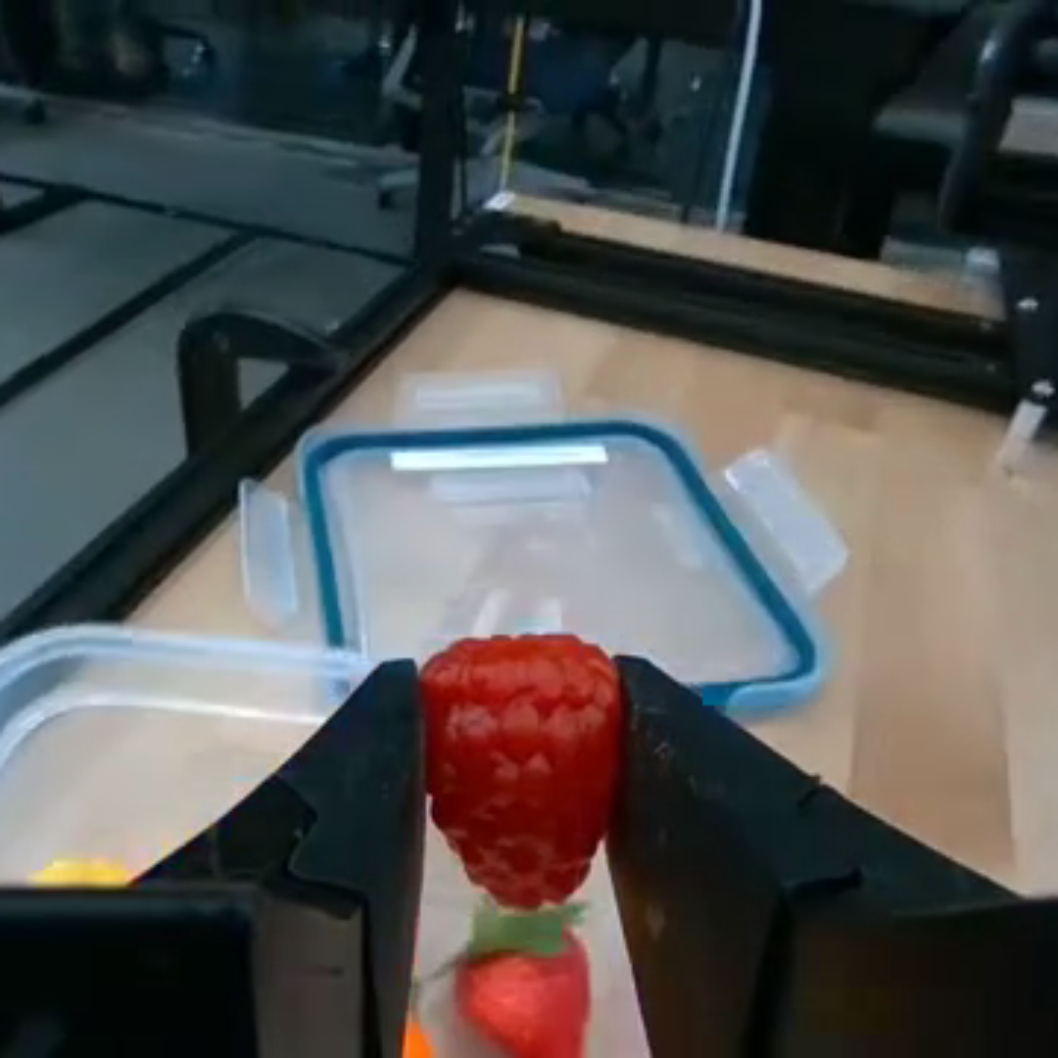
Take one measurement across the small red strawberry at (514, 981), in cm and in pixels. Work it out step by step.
Physical size ≈ 3.1 cm
Edges: (454, 981), (589, 981)
Size in pixels = 589 - 454 = 135 px
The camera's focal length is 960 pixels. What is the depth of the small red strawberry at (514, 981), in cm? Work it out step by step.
Depth = focal length * physical size / size in pixels = 960 * 3.1 / 135 = 22.0 cm
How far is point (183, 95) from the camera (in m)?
3.473
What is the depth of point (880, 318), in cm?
52.7
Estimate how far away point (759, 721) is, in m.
0.311
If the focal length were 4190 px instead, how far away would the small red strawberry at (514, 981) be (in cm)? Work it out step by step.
Depth = focal length * physical size / size in pixels = 4190 * 3.1 / 135 = 96.2 cm
